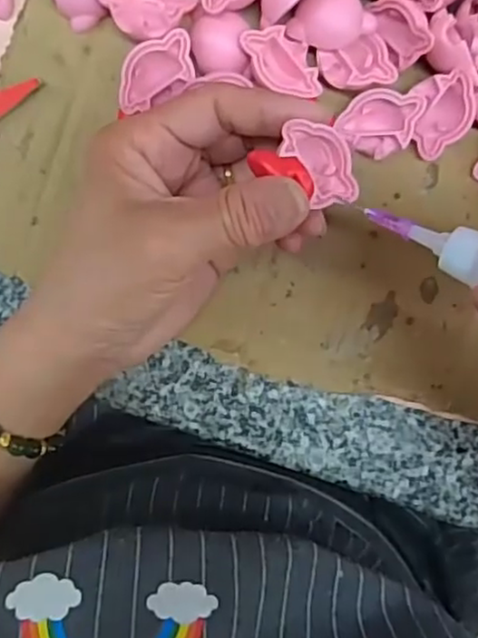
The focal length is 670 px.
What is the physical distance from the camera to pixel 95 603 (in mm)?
225

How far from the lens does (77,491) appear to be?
0.360 metres

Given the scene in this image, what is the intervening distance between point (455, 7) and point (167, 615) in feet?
0.865

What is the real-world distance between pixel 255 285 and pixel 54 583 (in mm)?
146

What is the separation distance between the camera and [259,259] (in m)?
0.300

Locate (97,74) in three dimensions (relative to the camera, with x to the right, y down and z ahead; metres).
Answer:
(-0.061, -0.105, 0.280)

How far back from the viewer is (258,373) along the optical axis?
30.8cm

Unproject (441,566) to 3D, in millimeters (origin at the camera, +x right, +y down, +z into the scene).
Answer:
(128, 156, 435)

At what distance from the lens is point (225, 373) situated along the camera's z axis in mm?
307

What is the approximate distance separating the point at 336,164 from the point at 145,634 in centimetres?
17.3

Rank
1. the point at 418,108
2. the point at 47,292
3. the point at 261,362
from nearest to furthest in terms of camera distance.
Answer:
the point at 47,292 < the point at 418,108 < the point at 261,362

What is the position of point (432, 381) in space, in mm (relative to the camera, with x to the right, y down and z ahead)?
(90, 29, 317)

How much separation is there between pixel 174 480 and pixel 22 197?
0.165 m

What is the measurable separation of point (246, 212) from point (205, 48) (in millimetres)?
92

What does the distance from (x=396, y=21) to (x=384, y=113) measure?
38 millimetres

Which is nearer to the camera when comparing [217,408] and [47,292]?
[47,292]

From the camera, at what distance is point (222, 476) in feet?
1.175

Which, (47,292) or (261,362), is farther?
(261,362)

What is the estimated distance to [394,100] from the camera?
10.93 inches

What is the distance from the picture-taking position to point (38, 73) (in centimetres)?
27.4

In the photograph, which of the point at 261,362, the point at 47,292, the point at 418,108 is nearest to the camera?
the point at 47,292

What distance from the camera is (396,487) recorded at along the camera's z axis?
32.5cm
